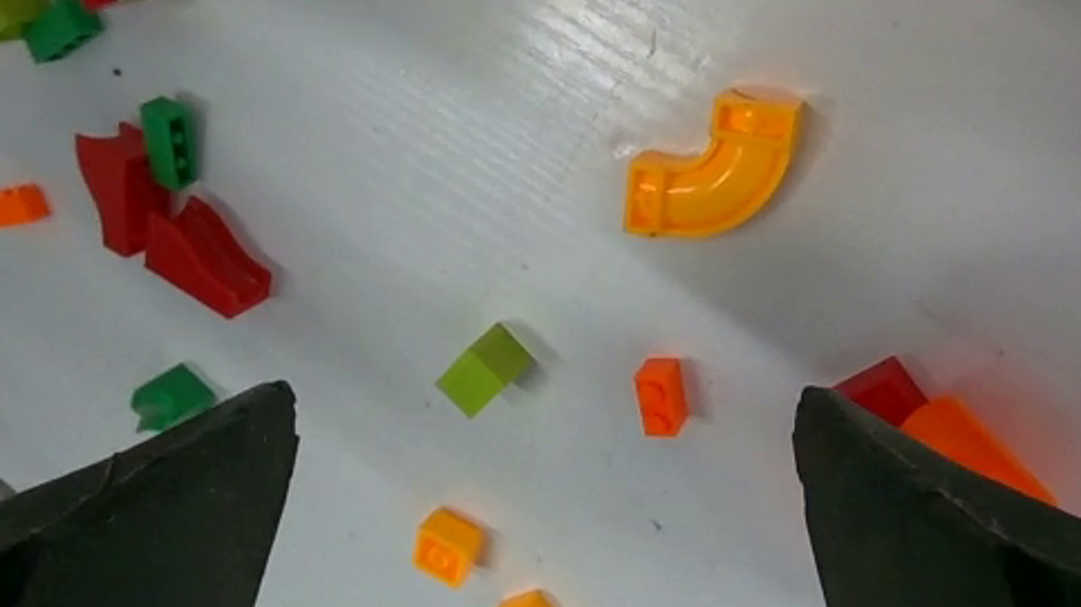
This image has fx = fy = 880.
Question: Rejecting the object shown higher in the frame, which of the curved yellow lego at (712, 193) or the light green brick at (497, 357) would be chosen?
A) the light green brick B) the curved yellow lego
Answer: A)

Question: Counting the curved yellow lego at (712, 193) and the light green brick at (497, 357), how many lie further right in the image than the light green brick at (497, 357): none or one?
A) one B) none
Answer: A)

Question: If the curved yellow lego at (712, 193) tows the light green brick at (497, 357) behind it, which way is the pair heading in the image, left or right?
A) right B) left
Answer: A)

